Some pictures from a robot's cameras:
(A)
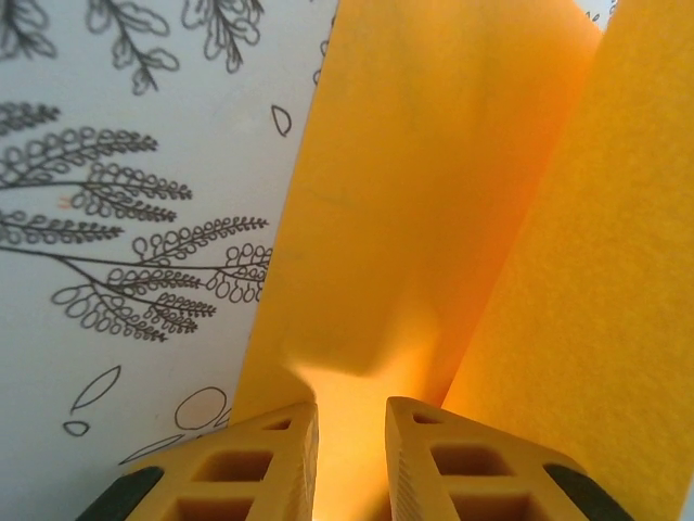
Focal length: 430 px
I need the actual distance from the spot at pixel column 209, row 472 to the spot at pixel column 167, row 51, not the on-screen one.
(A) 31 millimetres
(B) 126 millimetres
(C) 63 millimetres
(C)
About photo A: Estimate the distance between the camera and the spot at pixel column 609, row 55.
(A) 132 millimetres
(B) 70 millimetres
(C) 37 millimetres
(B)
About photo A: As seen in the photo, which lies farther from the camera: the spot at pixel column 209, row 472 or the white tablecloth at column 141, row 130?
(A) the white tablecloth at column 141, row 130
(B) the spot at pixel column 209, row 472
(B)
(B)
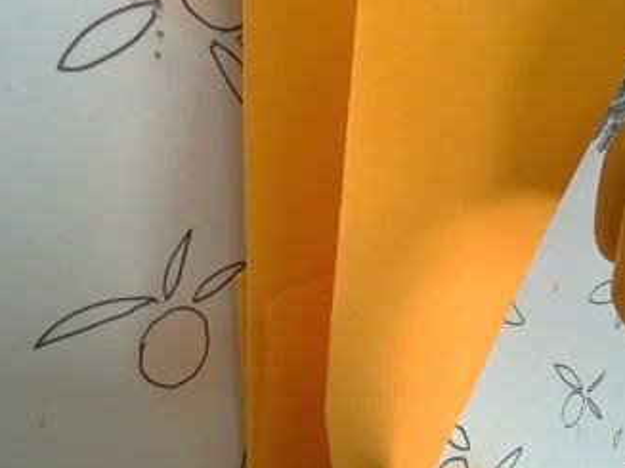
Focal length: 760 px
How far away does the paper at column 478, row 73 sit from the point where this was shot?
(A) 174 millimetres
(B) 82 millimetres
(B)
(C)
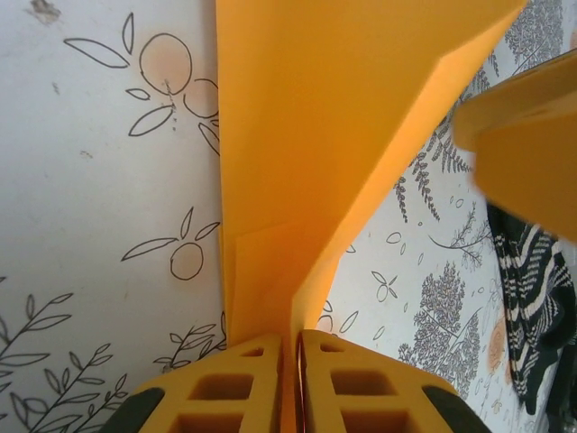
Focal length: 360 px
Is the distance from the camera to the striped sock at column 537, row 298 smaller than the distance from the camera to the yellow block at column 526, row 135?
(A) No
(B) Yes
(A)
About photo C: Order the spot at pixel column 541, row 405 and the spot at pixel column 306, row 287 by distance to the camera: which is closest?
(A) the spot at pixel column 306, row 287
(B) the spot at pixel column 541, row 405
(A)
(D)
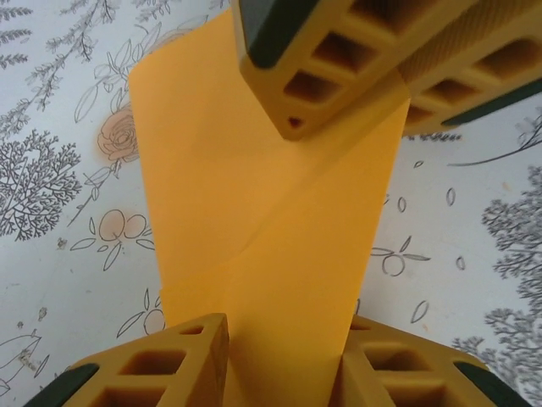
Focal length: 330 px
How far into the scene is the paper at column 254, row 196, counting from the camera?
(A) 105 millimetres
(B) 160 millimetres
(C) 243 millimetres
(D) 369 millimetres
(A)
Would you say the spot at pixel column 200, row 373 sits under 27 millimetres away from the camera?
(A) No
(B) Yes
(A)
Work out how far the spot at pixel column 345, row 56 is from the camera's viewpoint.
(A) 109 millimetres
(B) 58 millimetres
(B)
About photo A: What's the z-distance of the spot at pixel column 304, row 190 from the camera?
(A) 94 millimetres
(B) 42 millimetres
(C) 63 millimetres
(C)
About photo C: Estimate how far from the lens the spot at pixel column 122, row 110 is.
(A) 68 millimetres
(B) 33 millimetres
(A)
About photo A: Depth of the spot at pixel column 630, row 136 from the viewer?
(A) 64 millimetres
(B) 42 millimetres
(A)
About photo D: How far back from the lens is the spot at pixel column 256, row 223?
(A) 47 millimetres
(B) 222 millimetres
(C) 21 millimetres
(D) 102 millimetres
(D)
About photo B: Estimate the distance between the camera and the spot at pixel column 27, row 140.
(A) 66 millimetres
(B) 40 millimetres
(A)
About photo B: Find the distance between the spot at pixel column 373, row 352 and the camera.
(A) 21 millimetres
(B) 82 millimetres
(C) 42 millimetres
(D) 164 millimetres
(B)
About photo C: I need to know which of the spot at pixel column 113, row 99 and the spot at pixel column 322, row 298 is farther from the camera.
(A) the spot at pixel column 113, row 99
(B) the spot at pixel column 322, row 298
(B)
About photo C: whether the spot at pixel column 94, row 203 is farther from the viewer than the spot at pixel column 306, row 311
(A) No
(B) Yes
(A)
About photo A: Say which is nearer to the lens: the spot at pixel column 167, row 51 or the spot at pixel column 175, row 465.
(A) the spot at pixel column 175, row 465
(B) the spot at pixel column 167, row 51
(B)
